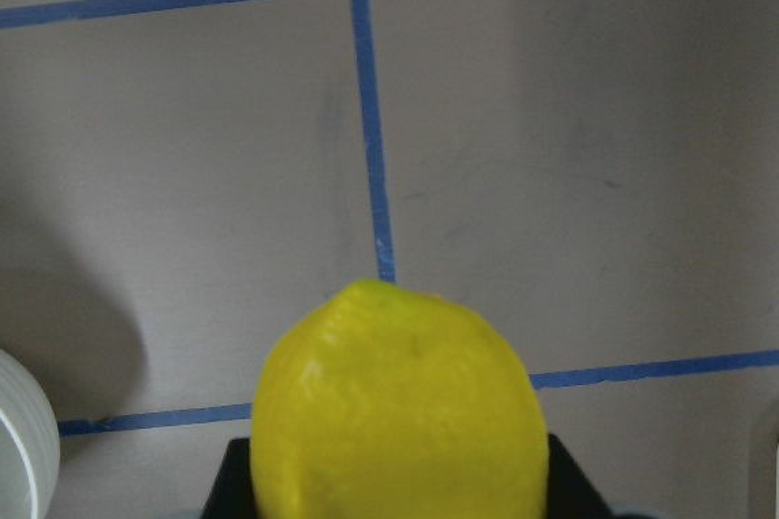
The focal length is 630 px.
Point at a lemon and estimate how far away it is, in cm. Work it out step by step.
Position in the image: (401, 439)
Opposite edges: (253, 423), (543, 423)
Size in pixels = 543 - 253 = 290 px
Actual size: about 6.6 cm
Depth = focal length * actual size / size in pixels = 630 * 6.6 / 290 = 14.3 cm
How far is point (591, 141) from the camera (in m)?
0.348
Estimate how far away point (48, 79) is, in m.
0.341
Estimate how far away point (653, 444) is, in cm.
39.0
